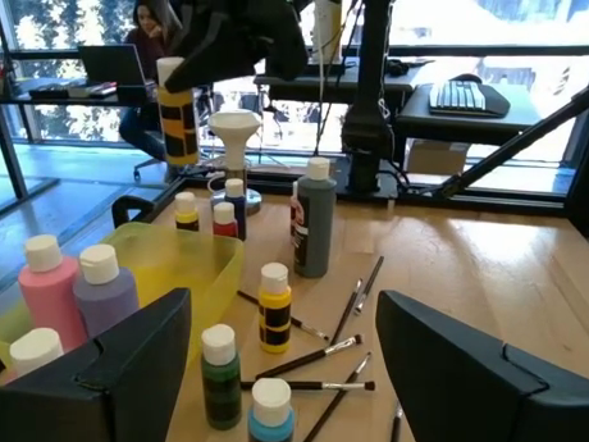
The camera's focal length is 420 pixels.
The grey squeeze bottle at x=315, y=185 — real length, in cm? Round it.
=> 17cm
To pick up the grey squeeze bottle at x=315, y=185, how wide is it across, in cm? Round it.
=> 5cm
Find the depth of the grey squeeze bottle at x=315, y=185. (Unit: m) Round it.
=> 0.52m
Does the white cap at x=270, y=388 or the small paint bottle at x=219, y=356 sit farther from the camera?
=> The small paint bottle
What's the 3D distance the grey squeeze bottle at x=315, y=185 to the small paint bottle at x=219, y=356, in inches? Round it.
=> 11in
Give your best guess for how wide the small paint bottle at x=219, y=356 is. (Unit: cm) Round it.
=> 3cm
